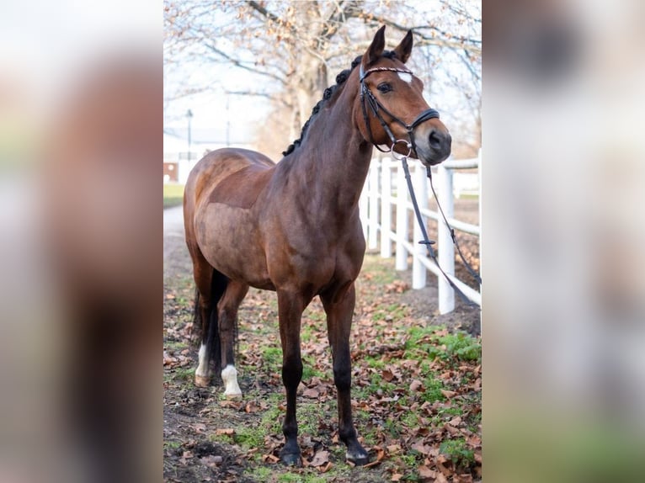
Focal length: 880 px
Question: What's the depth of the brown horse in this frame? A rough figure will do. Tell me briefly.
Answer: 14 feet or so.

